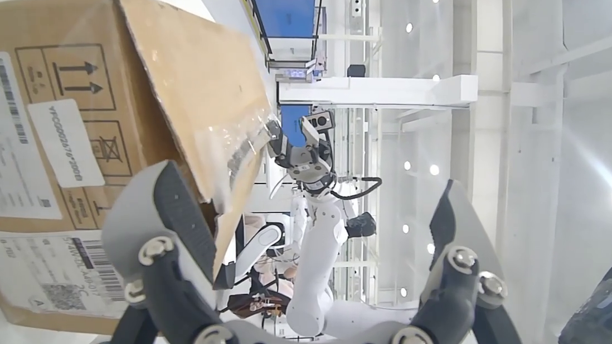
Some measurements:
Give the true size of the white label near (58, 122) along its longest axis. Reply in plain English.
I'd guess 1.9 inches.
